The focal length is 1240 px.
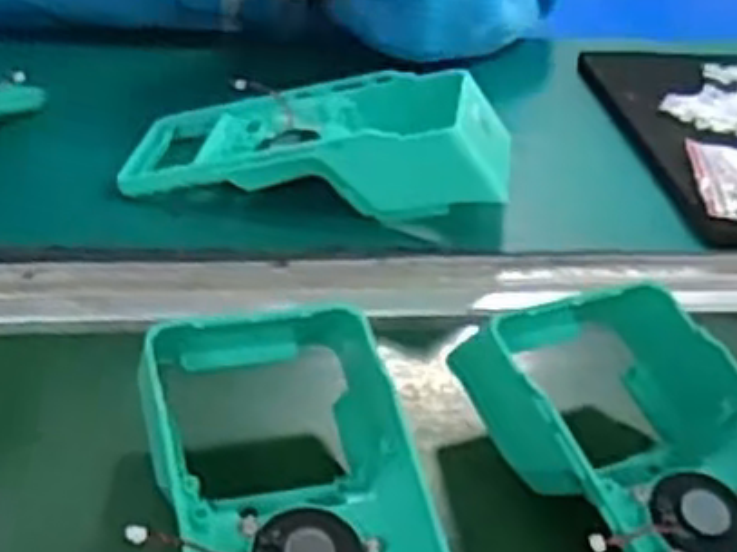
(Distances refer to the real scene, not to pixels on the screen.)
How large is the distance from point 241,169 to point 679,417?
0.240 meters

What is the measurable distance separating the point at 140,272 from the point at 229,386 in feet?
0.343

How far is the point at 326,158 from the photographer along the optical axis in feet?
1.902

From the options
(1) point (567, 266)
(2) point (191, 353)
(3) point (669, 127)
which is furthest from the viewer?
(3) point (669, 127)

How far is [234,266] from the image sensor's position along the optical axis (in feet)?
1.870

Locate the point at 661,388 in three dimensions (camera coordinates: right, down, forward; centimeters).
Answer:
(11.4, 4.4, 48.6)

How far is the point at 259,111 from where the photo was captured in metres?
0.643

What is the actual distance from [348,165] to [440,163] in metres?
0.045

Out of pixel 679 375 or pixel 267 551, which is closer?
pixel 267 551

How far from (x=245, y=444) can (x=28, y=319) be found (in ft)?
0.377

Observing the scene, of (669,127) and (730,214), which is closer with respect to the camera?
(730,214)

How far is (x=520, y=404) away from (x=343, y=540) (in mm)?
82

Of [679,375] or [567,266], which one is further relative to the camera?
[567,266]

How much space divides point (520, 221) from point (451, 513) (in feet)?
3.326

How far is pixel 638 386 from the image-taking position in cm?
49.6

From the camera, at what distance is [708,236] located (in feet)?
2.000

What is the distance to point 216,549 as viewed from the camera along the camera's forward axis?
38.8 centimetres

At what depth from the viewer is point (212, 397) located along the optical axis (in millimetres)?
470

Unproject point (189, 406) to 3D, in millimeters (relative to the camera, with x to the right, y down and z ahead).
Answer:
(-67, 49, 464)

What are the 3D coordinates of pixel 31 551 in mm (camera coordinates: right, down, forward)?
(-114, 93, 419)

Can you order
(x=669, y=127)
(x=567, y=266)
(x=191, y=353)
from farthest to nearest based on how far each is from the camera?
1. (x=669, y=127)
2. (x=567, y=266)
3. (x=191, y=353)

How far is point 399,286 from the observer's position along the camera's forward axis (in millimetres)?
571

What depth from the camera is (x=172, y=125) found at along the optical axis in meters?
0.651
